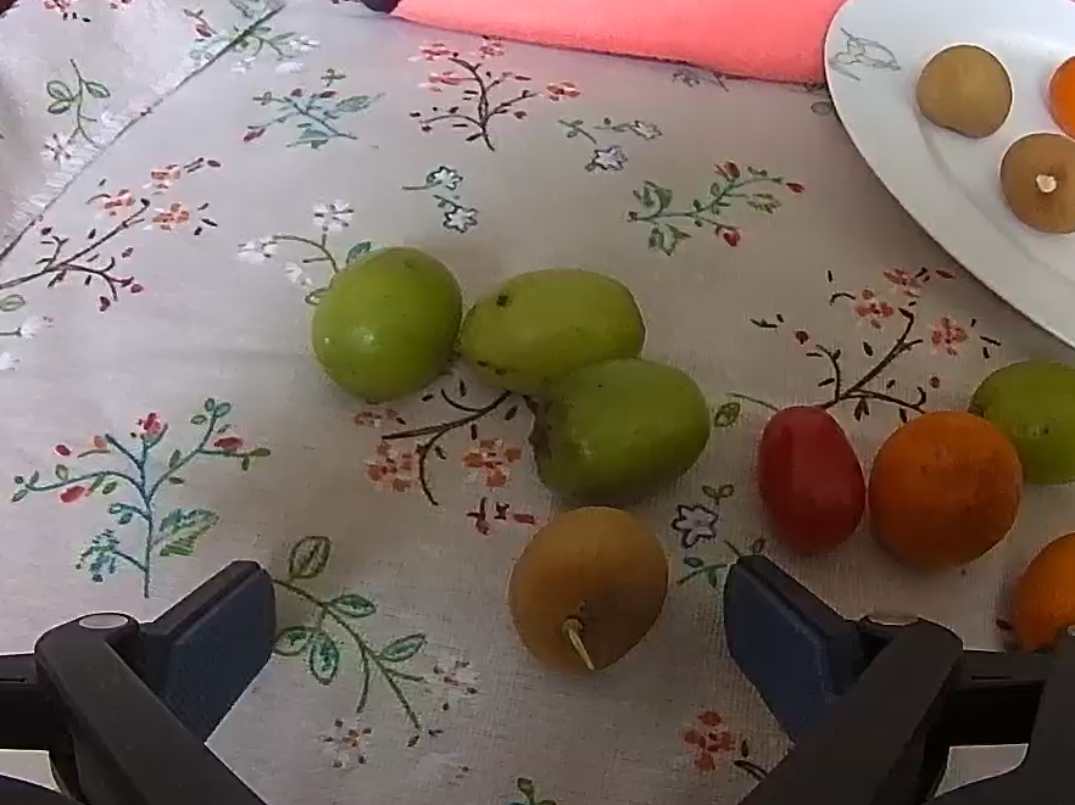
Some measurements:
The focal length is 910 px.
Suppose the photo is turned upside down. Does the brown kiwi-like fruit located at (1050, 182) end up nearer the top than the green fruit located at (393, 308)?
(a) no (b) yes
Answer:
a
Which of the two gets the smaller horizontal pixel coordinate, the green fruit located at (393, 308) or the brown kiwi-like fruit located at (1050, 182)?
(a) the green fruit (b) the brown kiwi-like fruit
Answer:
a
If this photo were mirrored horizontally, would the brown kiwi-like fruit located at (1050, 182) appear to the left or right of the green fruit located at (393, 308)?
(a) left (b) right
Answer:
a
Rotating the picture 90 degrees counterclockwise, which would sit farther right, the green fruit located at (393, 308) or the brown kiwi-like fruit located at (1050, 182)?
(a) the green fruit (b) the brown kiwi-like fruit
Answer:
a
